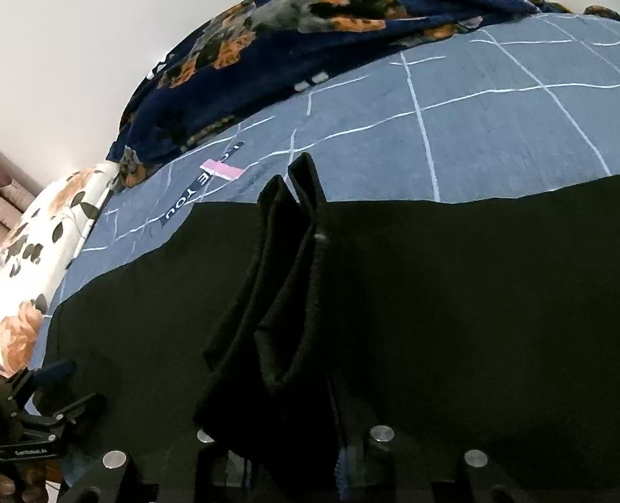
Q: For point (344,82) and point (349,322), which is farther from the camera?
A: point (344,82)
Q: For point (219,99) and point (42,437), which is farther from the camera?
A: point (219,99)
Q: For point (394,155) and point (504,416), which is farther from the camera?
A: point (394,155)
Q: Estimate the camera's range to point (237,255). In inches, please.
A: 8.3
